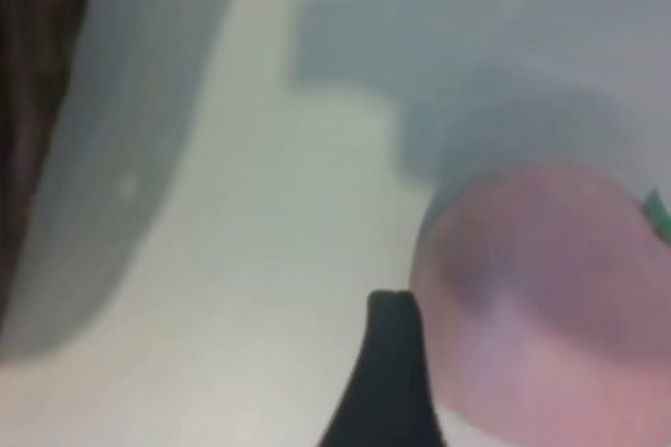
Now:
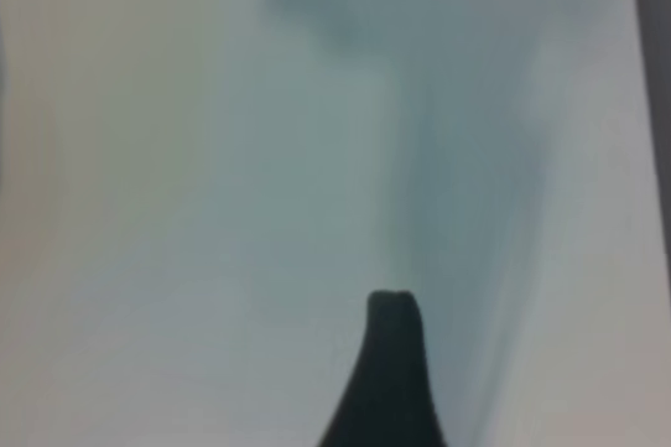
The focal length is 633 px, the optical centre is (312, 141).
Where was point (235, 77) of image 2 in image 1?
out of view
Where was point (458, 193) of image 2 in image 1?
out of view
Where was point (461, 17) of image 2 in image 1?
out of view
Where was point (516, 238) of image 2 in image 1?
out of view
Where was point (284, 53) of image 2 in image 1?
out of view
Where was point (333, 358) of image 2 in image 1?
out of view
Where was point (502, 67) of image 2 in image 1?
out of view
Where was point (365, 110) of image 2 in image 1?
out of view
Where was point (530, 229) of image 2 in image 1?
out of view
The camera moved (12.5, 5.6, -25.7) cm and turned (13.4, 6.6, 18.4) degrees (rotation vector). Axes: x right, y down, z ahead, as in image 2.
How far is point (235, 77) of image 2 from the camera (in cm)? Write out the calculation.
Match in image 1: out of view, so can't triangulate
Depth: about 38.7 cm
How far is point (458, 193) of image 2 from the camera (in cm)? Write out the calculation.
Match in image 1: out of view, so can't triangulate
Depth: about 37.0 cm
